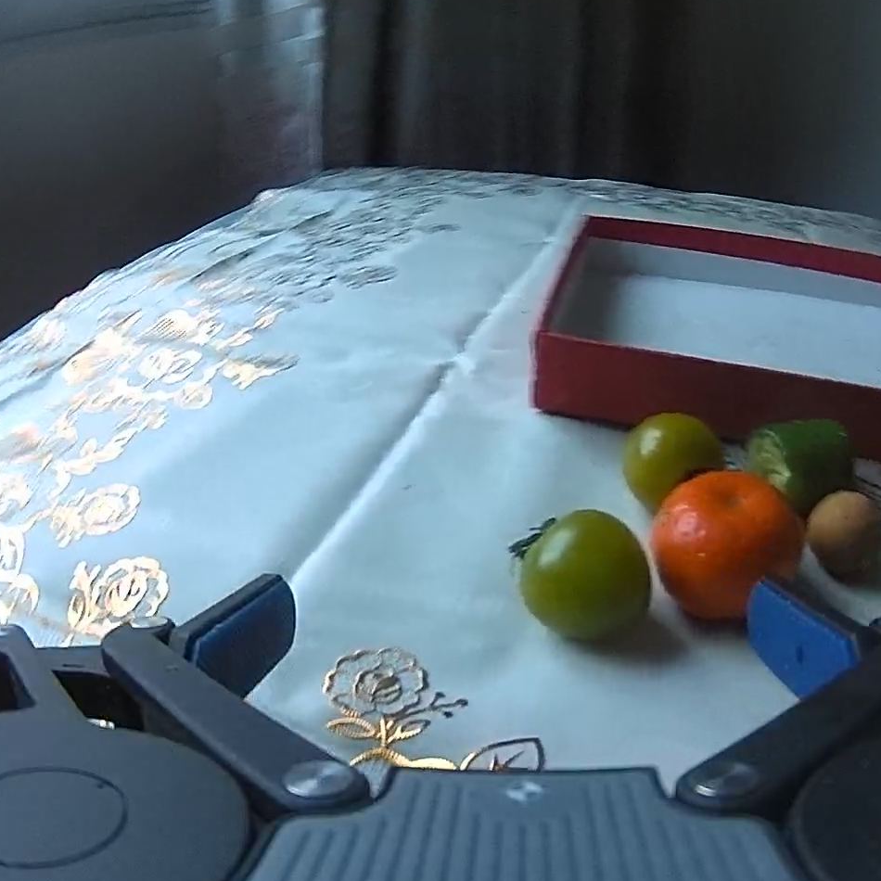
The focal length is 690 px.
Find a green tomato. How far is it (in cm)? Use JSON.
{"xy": [586, 571], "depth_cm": 17.0}
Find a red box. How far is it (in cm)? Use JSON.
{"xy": [730, 328], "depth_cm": 35.5}
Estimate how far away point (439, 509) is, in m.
0.227
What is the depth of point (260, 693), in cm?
15.3
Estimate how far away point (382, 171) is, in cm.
69.2
